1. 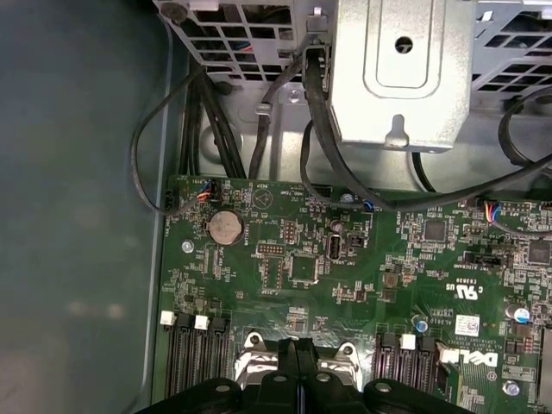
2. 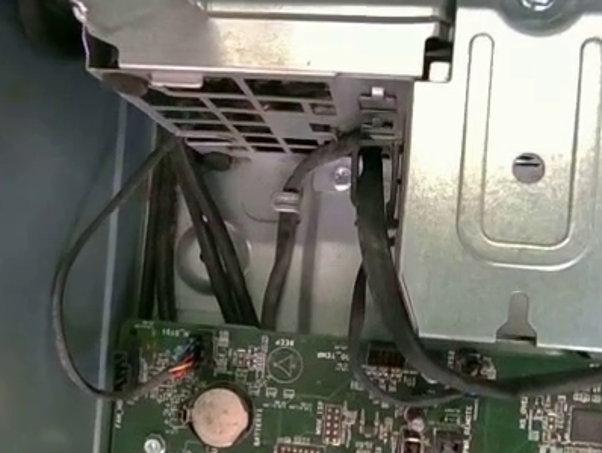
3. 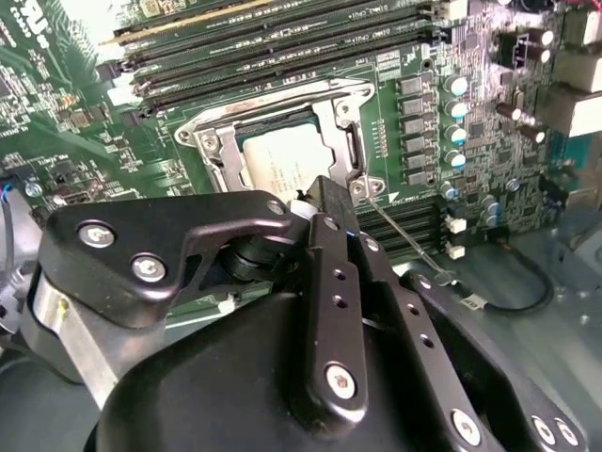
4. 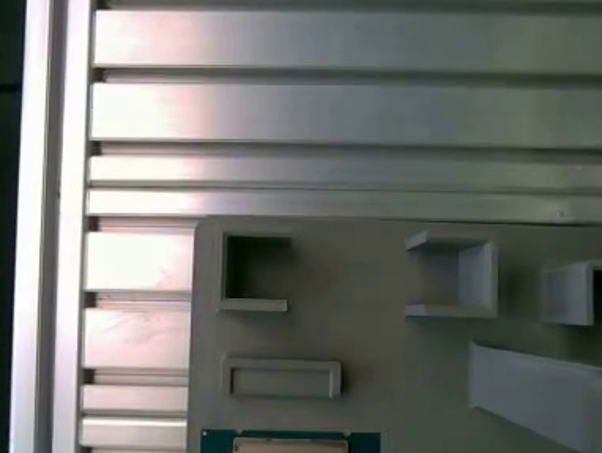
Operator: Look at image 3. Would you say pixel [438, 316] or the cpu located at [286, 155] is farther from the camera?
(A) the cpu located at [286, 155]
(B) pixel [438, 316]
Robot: (A)
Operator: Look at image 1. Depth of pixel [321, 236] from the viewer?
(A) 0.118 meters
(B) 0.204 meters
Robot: (B)
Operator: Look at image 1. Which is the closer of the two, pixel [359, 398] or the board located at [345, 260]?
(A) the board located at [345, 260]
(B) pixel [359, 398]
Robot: (B)
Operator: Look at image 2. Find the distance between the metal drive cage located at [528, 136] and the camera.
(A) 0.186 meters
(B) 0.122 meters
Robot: (B)
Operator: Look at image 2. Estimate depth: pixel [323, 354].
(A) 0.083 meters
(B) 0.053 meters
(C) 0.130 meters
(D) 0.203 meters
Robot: (D)
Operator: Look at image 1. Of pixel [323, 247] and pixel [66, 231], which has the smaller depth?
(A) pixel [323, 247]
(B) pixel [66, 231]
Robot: (B)
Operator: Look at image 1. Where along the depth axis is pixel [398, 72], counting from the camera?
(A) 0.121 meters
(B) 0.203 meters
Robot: (A)
